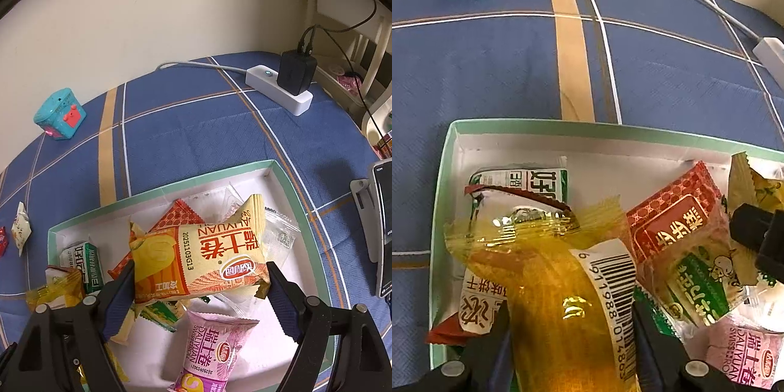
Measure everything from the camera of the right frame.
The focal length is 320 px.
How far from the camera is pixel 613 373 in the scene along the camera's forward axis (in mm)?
87

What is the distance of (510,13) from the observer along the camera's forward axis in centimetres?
26.9

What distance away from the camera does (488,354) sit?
0.075 m

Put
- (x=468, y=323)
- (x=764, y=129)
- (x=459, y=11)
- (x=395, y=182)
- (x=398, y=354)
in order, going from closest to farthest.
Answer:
(x=468, y=323)
(x=398, y=354)
(x=395, y=182)
(x=459, y=11)
(x=764, y=129)

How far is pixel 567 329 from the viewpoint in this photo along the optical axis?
8.9 cm

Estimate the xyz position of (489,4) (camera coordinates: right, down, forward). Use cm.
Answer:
(-9.7, -20.1, 27.3)

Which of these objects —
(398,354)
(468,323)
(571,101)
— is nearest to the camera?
(468,323)

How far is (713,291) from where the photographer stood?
0.527 feet

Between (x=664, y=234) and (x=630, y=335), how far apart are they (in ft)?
0.368

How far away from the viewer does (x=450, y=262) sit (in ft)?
0.520

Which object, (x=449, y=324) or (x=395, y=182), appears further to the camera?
(x=395, y=182)

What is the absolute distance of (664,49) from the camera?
0.968 feet

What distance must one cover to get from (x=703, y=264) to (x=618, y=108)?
0.141 m

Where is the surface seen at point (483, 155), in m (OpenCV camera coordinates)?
(-0.068, -0.027, 0.199)

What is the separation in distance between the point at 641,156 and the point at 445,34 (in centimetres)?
20.7

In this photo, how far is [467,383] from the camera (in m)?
0.064

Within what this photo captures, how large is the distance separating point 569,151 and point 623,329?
0.475ft

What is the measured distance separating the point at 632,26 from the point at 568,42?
8.1 cm

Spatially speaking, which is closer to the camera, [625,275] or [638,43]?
[625,275]

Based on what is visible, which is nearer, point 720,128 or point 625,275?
point 625,275

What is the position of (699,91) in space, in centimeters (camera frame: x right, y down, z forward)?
(10.7, -10.2, 28.1)

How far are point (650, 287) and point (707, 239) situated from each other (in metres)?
0.043

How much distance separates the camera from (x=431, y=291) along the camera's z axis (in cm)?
13.8
